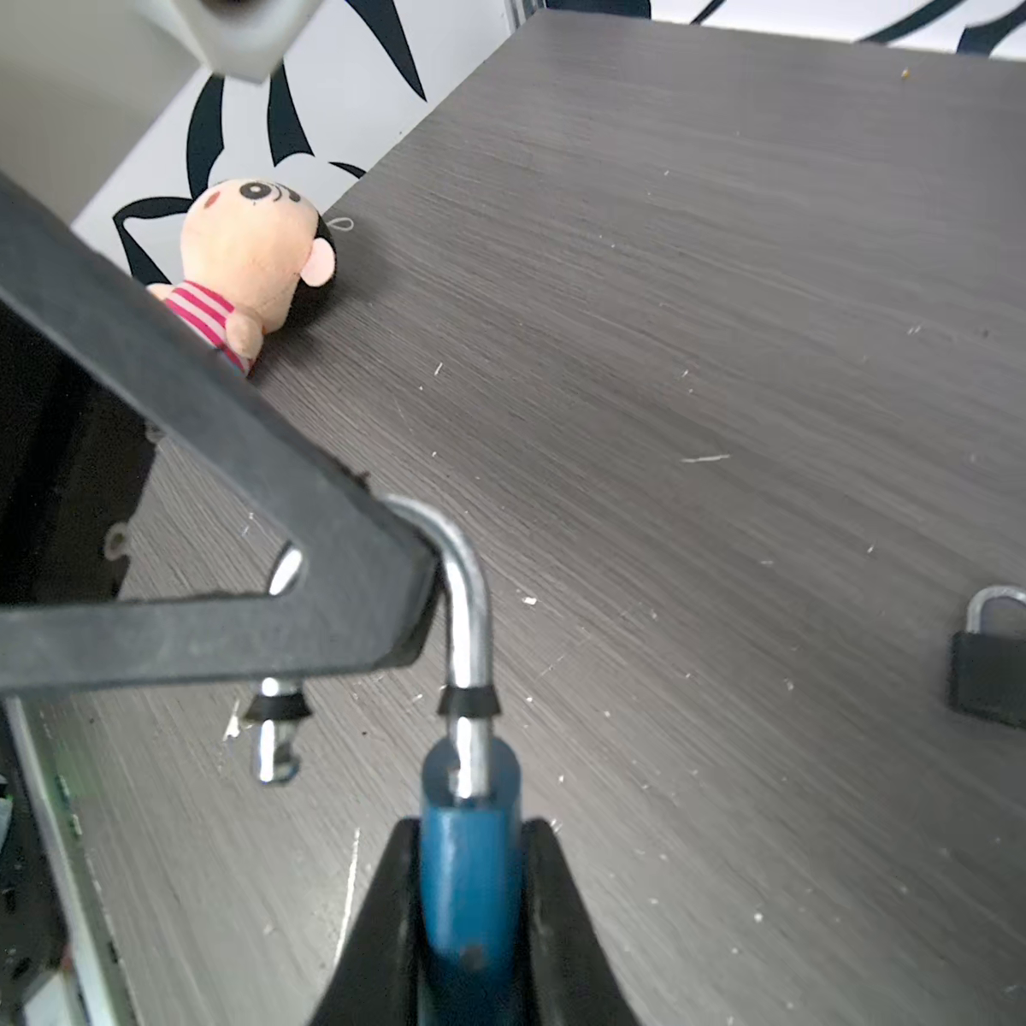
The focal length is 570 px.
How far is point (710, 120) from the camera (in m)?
0.432
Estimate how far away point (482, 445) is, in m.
0.357
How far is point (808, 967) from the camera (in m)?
0.202
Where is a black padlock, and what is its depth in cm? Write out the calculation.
Position in the image: (1006, 681)
Opposite edges: (1006, 724), (1016, 588)
Size in pixels = √((1016 − 1006)² + (724 − 588)²) = 136 px
True size ≈ 5.5 cm
Depth = focal length × true size ÷ size in pixels = 570 × 5.5 ÷ 136 = 23.1 cm
